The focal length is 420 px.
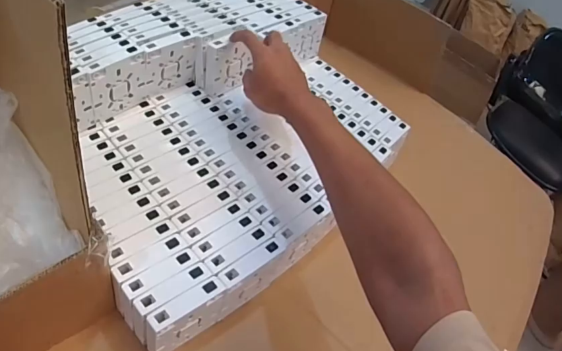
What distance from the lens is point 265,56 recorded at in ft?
1.623

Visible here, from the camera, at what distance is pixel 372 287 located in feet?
1.096

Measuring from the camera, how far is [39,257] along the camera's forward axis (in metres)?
0.384

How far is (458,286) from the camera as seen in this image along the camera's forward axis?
0.953ft

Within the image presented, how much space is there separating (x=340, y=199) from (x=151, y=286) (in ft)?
0.657

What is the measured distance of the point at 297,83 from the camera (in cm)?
48.7

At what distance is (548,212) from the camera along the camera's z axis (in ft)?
2.555

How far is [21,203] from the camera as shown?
0.402m

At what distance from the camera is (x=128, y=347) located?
40.8 cm

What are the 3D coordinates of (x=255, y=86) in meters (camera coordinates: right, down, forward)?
(-0.028, -0.108, 0.498)

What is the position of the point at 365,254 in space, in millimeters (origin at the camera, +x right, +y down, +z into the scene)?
(74, 65, 347)

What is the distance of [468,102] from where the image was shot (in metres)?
1.605

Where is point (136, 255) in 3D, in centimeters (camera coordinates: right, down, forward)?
(-14.5, 8.2, 39.7)
